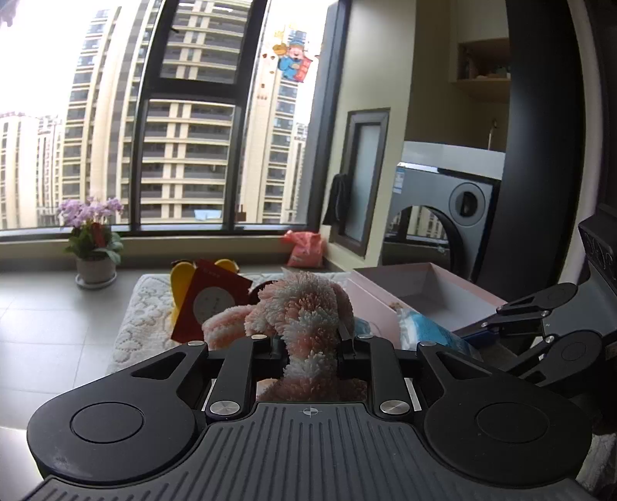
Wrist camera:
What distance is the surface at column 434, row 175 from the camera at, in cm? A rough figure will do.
122cm
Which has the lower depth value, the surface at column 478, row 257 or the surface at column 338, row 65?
The surface at column 478, row 257
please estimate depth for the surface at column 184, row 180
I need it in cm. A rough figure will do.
175cm
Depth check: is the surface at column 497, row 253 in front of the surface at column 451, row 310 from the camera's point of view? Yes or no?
No
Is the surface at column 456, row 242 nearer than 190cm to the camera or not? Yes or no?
Yes
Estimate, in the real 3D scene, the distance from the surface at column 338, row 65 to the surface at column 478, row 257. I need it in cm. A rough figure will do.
175cm
